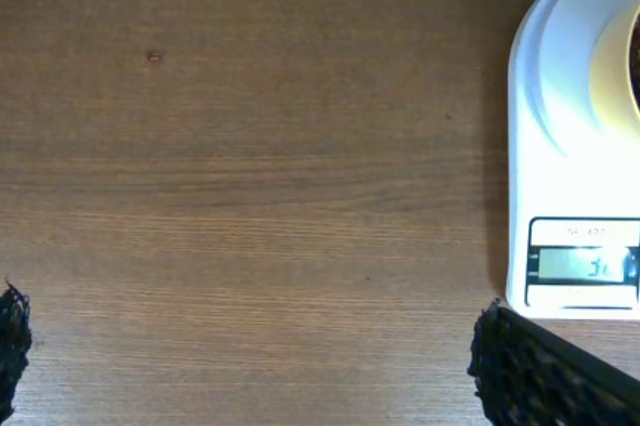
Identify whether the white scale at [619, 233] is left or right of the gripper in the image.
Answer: right
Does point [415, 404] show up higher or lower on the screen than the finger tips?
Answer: lower
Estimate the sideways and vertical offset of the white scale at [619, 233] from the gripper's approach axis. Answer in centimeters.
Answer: right by 21.6, then down by 9.3
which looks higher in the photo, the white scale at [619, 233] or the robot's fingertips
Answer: the white scale at [619, 233]
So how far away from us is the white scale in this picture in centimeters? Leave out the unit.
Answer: 28.5
